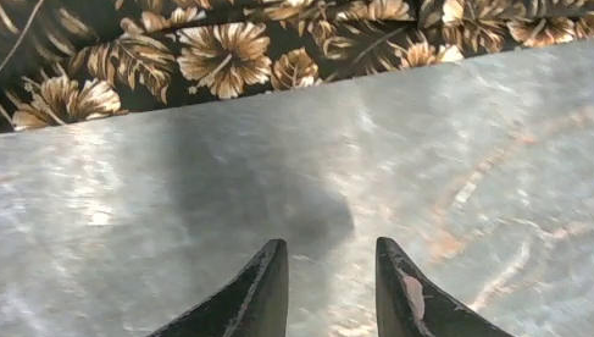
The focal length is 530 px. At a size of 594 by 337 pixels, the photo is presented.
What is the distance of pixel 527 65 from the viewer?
167mm

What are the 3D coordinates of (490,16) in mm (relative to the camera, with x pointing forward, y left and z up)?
(147, -55, 43)

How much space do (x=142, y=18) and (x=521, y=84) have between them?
0.387 feet

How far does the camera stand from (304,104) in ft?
0.510

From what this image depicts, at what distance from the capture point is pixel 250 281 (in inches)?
4.27

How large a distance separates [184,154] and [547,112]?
11.8cm

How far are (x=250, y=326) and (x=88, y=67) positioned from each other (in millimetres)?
77

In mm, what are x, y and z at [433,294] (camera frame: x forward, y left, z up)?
(99, -26, -24)

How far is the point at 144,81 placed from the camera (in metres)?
0.134

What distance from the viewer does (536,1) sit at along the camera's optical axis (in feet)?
0.488

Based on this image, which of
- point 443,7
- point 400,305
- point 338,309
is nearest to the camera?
point 400,305

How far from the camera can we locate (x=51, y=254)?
0.149m

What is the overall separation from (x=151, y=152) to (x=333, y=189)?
0.177ft

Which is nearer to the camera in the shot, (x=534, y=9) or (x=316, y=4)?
(x=316, y=4)

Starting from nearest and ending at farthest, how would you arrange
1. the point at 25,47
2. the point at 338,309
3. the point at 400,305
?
the point at 400,305 < the point at 25,47 < the point at 338,309

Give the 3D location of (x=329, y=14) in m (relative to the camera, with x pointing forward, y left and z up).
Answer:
(0.137, -0.009, 0.040)

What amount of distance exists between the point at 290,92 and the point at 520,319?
0.116m

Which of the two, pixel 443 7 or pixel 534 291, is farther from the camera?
pixel 534 291

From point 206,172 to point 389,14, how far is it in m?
0.067

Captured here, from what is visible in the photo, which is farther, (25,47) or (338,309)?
(338,309)

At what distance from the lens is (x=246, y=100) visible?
152 mm

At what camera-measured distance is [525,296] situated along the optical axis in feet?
0.597

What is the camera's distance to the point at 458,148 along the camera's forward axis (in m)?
0.167
